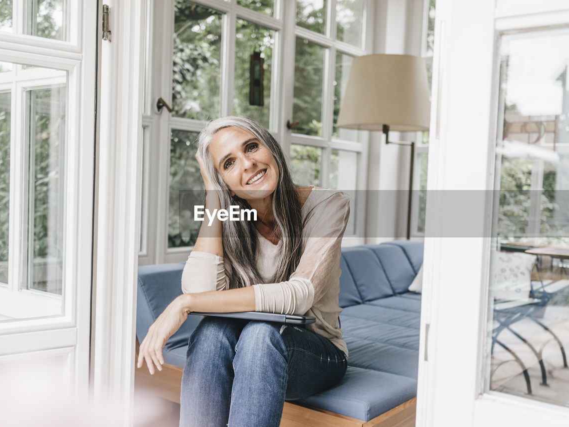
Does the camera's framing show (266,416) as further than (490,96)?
Yes

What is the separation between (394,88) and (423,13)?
1570 millimetres

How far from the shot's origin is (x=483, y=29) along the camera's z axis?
3.33 feet

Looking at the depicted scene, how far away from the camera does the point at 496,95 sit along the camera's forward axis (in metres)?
1.01

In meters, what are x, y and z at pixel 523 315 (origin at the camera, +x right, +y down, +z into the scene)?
(0.43, 0.18, 1.02)

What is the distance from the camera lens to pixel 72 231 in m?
1.62

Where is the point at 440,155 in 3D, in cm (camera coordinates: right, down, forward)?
(30, -11, 107)

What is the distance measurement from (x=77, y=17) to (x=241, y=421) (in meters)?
1.19

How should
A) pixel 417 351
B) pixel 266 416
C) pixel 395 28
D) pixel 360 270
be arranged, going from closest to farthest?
pixel 266 416
pixel 417 351
pixel 360 270
pixel 395 28

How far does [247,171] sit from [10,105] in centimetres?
71

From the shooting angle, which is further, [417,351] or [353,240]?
[353,240]

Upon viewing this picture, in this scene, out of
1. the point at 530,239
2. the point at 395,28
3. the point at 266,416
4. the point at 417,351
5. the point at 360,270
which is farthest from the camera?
the point at 395,28

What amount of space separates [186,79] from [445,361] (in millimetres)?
2502

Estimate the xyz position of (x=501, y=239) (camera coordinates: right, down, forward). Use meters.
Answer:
(0.40, 0.05, 1.02)

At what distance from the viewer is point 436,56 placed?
107cm

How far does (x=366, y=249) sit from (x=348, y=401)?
6.47ft

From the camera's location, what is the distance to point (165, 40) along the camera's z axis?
300 cm

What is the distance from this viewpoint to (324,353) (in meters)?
1.70

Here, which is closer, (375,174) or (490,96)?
(490,96)

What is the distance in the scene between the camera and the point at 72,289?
1.63m

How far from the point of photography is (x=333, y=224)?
5.66ft

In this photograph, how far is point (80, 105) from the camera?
5.27ft

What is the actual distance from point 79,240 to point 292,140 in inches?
98.4
